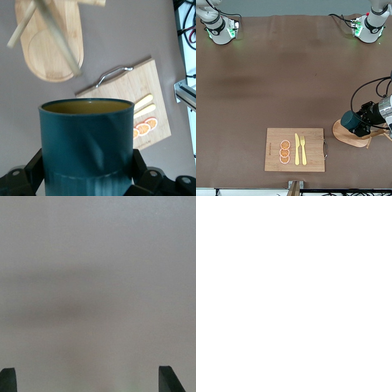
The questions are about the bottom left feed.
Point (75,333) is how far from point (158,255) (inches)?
11.9
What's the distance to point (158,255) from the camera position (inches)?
23.8
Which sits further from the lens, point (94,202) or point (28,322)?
point (28,322)
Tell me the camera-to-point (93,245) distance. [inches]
23.7
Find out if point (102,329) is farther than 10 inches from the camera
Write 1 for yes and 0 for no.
1
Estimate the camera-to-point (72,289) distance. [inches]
25.0
